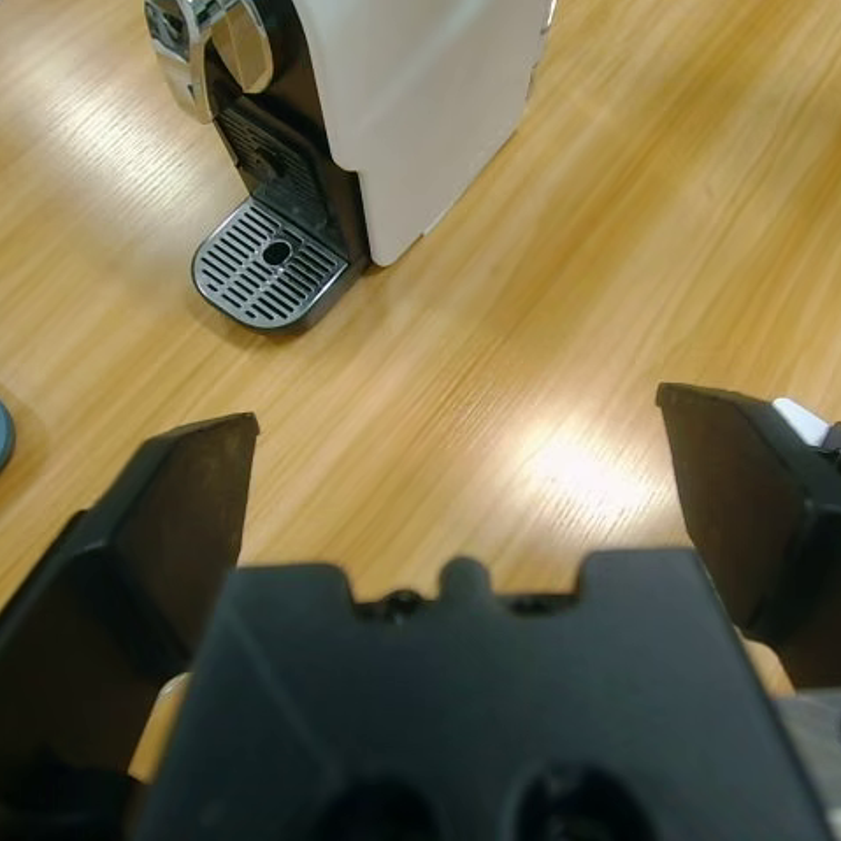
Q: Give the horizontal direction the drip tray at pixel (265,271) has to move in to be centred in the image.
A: right
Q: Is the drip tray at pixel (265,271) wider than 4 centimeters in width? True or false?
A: true
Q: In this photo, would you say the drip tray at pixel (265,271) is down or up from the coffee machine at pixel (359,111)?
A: down
